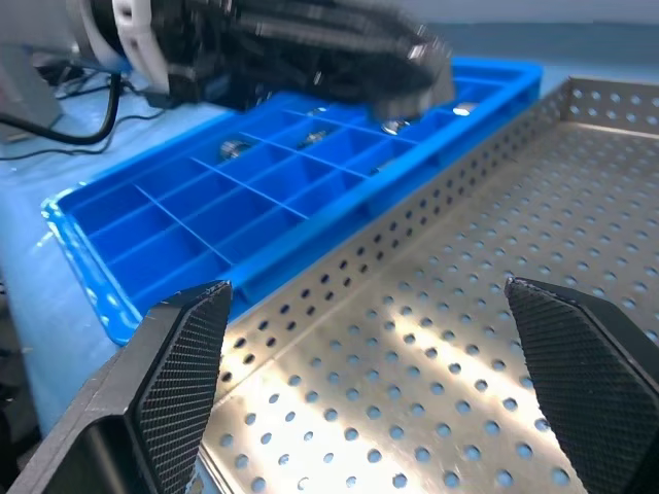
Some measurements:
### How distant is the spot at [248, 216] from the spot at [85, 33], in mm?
182 millimetres

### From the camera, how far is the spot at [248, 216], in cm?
33.2 centimetres

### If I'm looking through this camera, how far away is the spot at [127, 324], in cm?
20.5 centimetres

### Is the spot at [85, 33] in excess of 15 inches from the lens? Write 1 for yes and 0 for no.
0

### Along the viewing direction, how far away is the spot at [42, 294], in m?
0.341 metres

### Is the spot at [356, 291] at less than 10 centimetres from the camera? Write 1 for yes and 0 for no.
0

